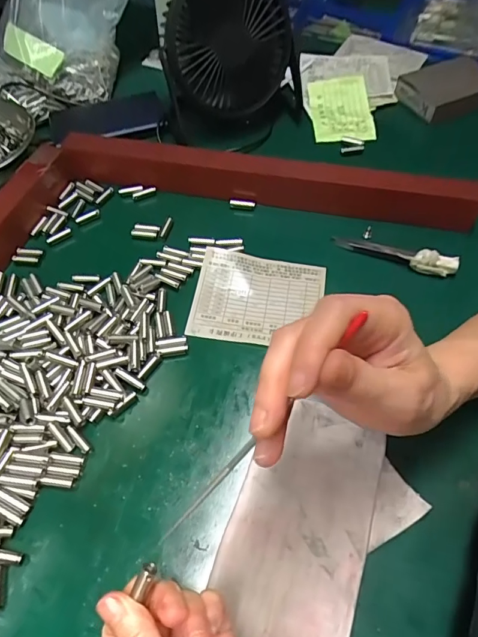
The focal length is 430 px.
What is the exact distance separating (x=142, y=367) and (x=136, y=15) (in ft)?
1.518

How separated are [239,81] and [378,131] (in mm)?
161

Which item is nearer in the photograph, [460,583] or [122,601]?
[122,601]

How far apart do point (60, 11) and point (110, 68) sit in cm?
7.5

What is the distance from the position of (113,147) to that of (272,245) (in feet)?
0.613

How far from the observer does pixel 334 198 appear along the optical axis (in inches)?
16.14

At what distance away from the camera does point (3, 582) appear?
0.823 ft

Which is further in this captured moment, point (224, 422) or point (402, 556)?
point (224, 422)

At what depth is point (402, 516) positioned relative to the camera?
27.2 centimetres

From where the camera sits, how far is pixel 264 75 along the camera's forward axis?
48.0 centimetres

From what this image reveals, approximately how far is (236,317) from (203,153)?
6.72 inches

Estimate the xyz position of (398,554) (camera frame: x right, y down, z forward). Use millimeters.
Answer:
(98, 146, 262)

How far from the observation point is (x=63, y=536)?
0.269 meters

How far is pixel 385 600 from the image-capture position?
0.816 ft

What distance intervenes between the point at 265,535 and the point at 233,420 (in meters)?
0.081

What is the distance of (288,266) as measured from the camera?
0.387m

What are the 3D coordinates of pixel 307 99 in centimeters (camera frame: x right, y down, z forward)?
(8.0, -25.5, 52.2)

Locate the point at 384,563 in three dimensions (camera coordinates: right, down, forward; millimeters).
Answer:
(89, 150, 259)

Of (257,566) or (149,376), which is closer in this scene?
(257,566)

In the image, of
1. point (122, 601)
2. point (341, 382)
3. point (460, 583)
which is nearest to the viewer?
point (341, 382)

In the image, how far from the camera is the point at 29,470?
280mm

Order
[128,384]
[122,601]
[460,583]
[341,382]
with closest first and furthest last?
[341,382] → [122,601] → [460,583] → [128,384]

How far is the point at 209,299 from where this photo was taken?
1.213 ft
